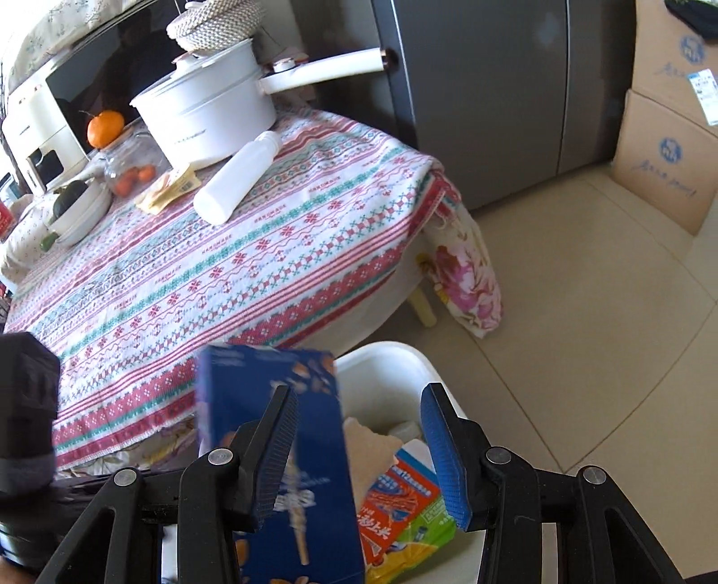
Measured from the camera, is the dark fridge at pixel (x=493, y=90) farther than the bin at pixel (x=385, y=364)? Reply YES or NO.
YES
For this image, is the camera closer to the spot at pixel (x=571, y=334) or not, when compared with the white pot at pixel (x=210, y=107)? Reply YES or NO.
NO
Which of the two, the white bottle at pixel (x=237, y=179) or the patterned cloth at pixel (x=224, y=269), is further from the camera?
The white bottle.
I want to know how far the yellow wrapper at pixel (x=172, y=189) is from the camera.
About 44.5 cm.
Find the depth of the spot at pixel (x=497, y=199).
69.5 cm or so.
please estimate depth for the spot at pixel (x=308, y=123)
About 49.0 cm.
